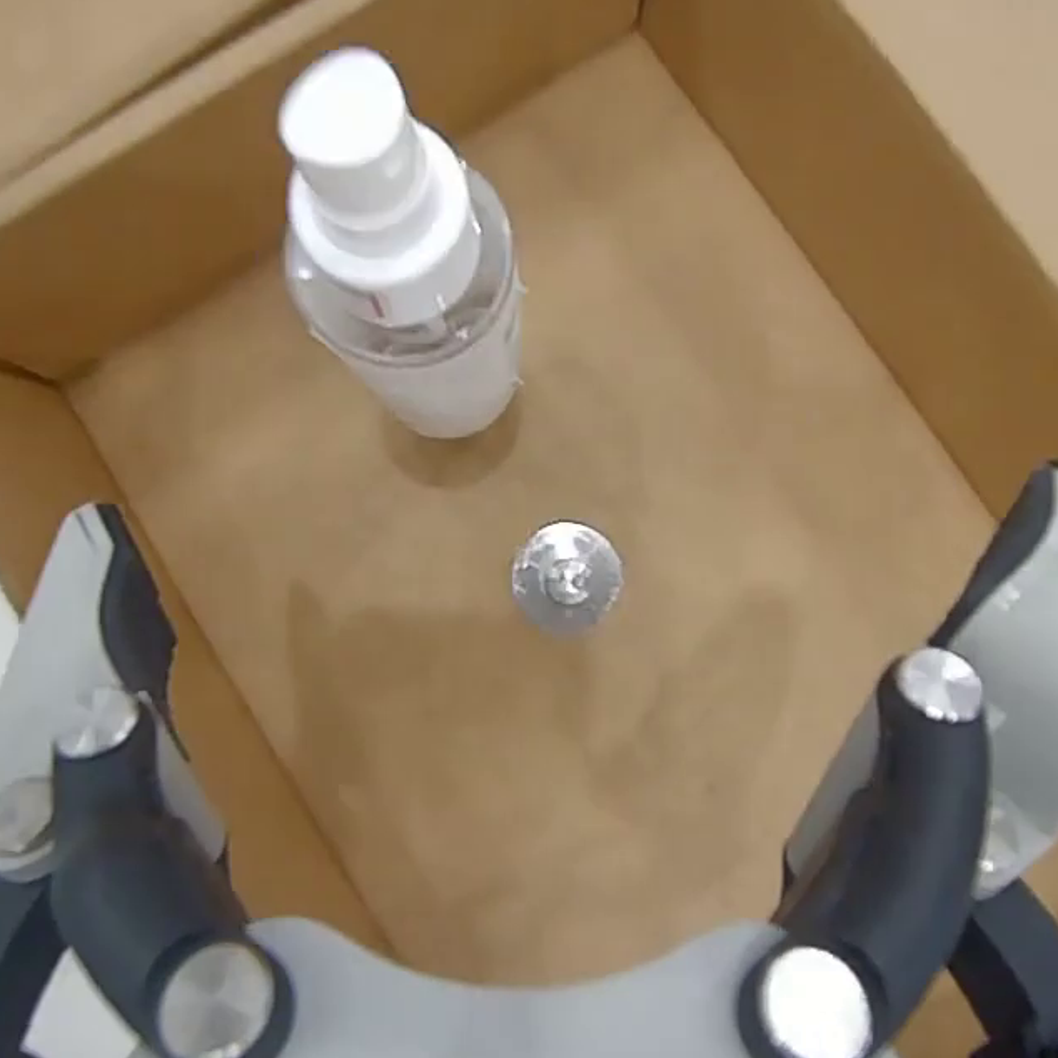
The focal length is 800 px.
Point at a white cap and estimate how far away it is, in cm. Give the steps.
Position in the image: (352, 139)
Edge pixels: (316, 62), (395, 220)
Apparent size = sqrt((395 - 316)**2 + (220 - 62)**2) = 177 px
Physical size ~ 2.0 cm
Distance from the camera = focal length * physical size / apparent size = 800 * 2.0 / 177 = 9.0 cm
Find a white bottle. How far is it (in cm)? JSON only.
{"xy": [398, 254], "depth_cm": 11.2}
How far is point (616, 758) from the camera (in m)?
0.214
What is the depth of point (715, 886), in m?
0.209
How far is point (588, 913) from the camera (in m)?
0.208
